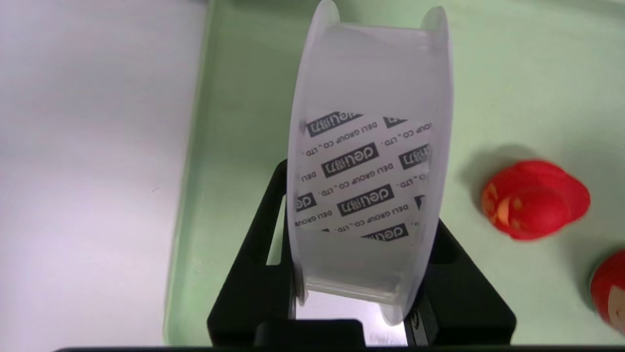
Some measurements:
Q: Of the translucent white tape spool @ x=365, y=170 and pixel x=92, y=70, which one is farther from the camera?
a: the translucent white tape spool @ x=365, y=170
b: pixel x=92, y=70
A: b
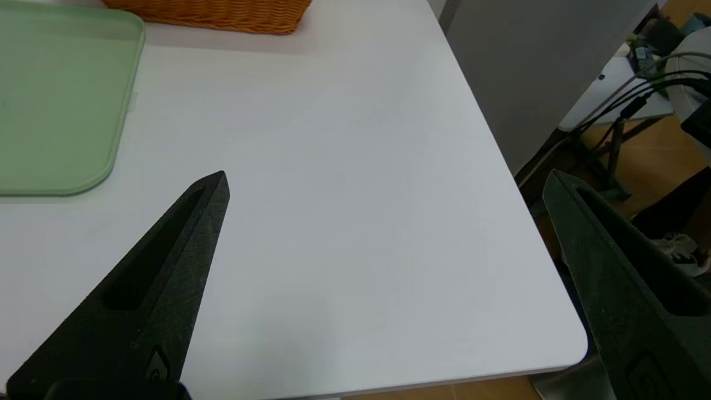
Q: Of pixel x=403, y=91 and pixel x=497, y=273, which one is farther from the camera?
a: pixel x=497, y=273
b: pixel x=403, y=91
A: b
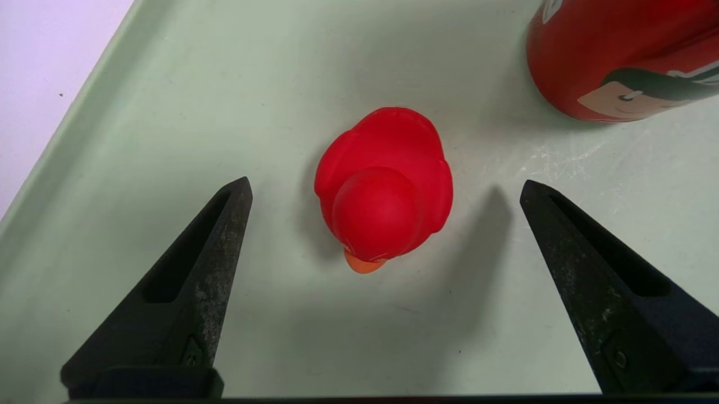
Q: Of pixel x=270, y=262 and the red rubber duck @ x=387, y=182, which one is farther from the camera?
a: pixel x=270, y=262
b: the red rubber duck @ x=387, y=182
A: a
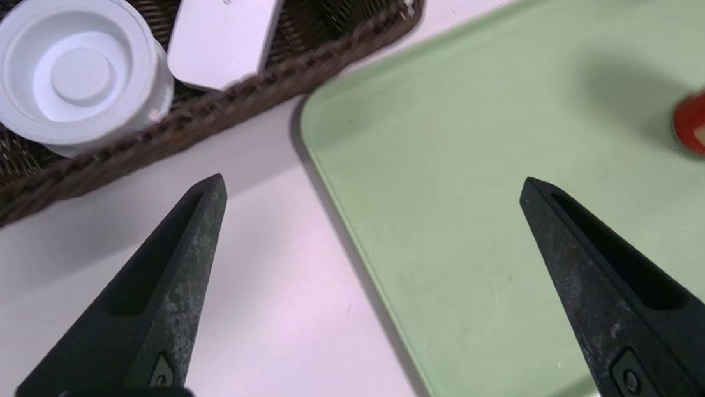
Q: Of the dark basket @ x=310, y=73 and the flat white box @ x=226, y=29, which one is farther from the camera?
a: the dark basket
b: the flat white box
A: b
